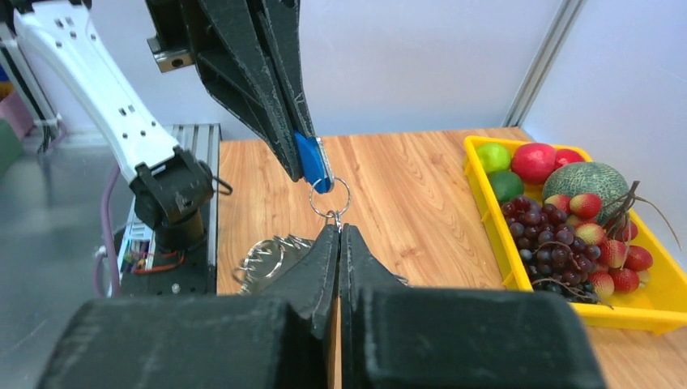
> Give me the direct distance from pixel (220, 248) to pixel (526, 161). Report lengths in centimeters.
54.1 cm.
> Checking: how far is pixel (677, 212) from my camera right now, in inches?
22.5 in.
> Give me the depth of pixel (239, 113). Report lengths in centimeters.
18.7 cm.
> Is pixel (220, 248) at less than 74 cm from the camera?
Yes.
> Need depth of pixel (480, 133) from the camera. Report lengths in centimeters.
82.2 cm.
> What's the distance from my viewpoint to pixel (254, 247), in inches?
20.2 in.
